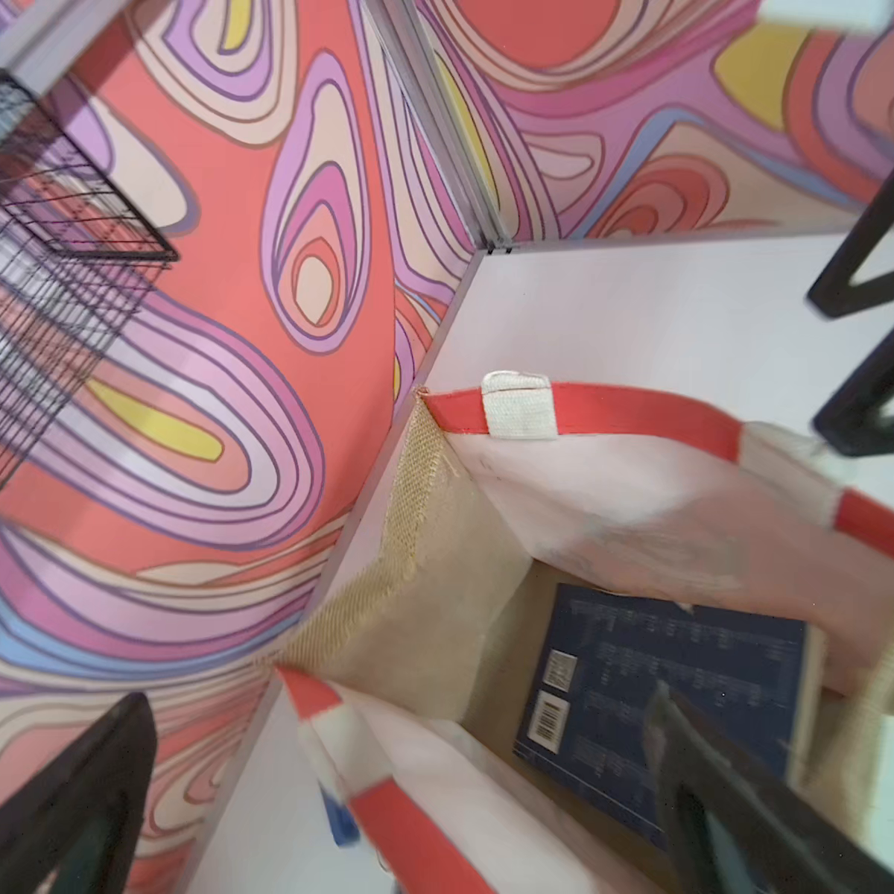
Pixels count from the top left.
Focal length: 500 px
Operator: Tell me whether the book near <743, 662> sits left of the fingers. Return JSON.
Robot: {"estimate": false}
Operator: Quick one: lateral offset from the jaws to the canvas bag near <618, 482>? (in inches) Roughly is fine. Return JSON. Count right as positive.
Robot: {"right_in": 5}
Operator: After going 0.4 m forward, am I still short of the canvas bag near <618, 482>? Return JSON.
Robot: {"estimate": false}
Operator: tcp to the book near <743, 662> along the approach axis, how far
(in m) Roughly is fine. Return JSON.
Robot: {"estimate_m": 0.15}
